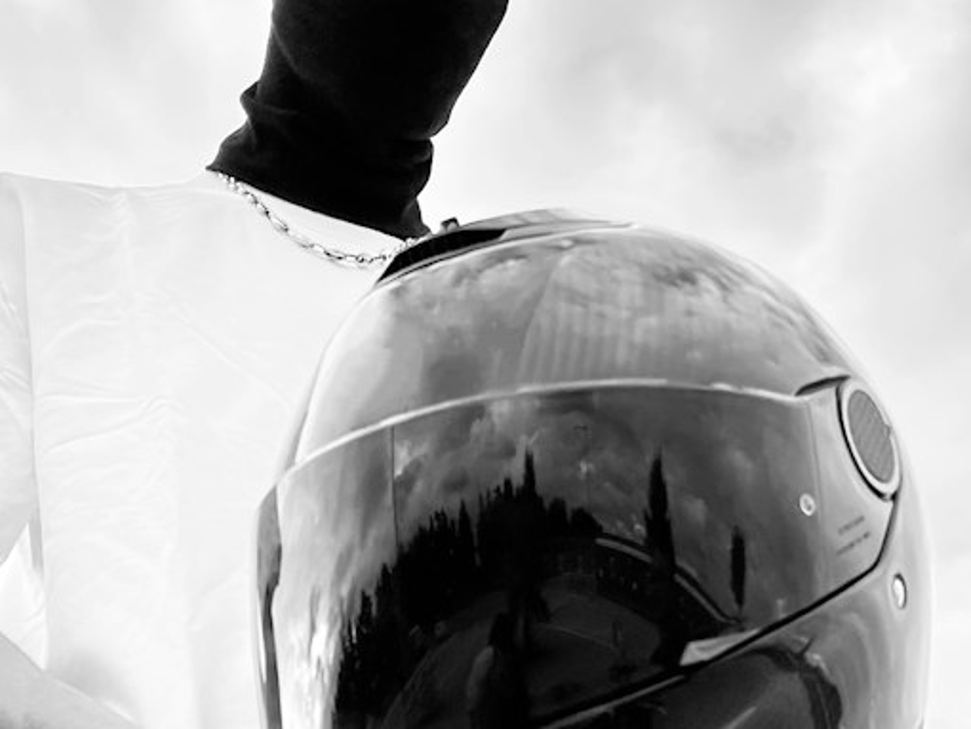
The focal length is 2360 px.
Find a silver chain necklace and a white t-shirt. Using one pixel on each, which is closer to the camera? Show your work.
Silver chain necklace: pixel (301, 236), depth ≈ 135.1 cm
White t-shirt: pixel (143, 600), depth ≈ 112.8 cm
Compare the depths: 112.8 < 135.1
Closer to the camera: white t-shirt
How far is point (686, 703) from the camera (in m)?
0.87
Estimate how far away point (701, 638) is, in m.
0.88
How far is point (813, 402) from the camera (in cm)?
93.2
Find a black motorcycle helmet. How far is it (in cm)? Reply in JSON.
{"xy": [585, 594], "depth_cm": 86.8}
